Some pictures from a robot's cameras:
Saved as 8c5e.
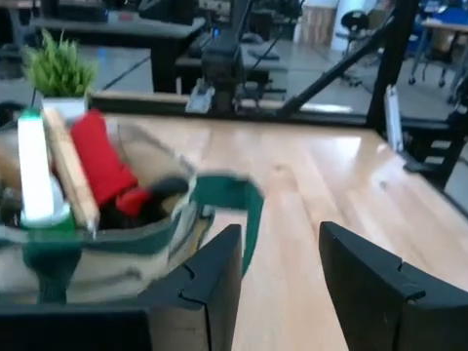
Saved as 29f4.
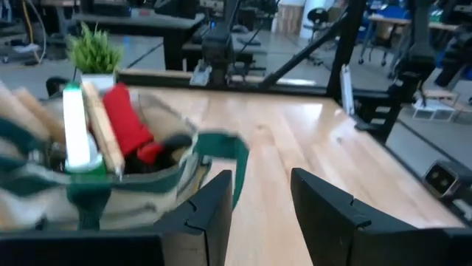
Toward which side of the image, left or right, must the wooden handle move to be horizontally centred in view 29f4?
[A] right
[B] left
[A]
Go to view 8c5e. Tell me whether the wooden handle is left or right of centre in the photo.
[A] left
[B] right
[A]
